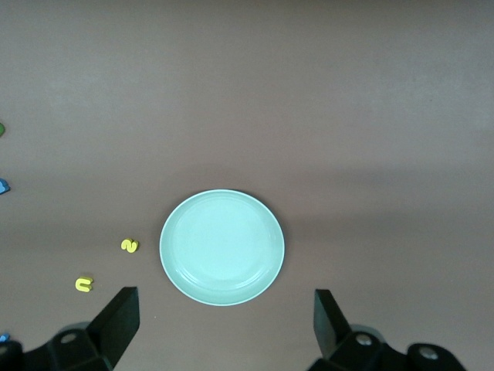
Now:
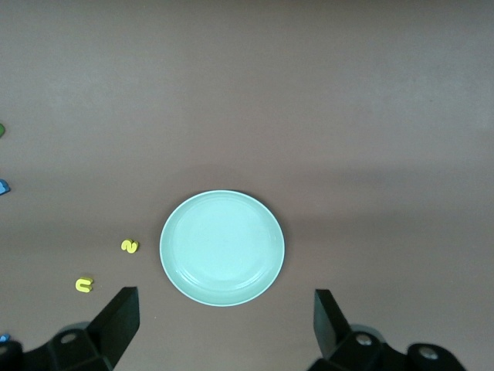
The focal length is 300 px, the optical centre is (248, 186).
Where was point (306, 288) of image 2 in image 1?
[306, 288]
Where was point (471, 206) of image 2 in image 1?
[471, 206]
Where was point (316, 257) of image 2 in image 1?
[316, 257]
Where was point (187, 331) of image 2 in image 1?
[187, 330]
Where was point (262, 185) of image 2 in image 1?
[262, 184]
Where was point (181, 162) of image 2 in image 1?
[180, 162]
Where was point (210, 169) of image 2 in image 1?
[210, 168]
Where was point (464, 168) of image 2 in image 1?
[464, 168]
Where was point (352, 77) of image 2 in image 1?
[352, 76]
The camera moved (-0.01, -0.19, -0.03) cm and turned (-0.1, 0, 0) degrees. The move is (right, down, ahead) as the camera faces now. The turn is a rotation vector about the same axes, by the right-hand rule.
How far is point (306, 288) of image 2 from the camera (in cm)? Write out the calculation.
In image 1: (306, 288)
Lens distortion: small
Without the rotation = (306, 288) rotated by (0.1, 0, 0) degrees = (306, 287)
Shift in y = 287 - 288 = -1 px, too small to triangulate
Estimated depth ≈ 52.0 cm
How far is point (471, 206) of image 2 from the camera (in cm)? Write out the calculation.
In image 1: (471, 206)
Lens distortion: small
Without the rotation = (471, 206) rotated by (0.1, 0, 0) degrees = (471, 205)
Shift in y = 205 - 206 = -1 px, too small to triangulate
Estimated depth ≈ 49.6 cm
